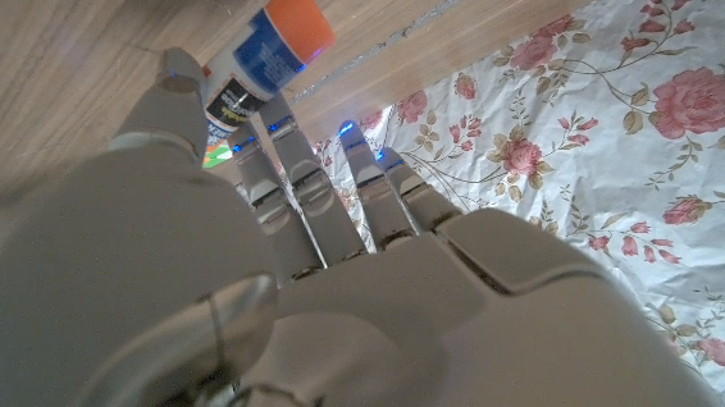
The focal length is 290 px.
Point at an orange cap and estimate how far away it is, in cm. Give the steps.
Pixel: (301, 23)
Edges: (280, 34), (318, 8)
Size in pixels = sqrt((318 - 280)^2 + (34 - 8)^2) = 46 px
Actual size: about 1.7 cm
Distance = focal length * actual size / size in pixels = 290 * 1.7 / 46 = 10.7 cm
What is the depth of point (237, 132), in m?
0.136
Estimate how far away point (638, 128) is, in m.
0.393
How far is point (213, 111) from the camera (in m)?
0.121
